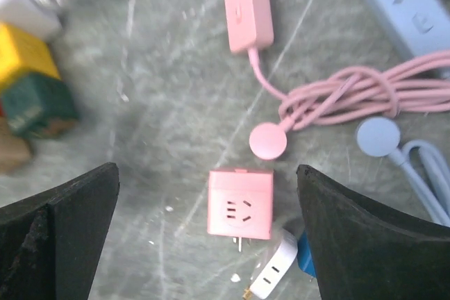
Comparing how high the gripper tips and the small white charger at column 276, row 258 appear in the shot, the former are higher.
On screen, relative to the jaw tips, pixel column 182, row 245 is lower.
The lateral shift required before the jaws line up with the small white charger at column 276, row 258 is 57 mm to the right.
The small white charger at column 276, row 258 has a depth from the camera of 260 mm.
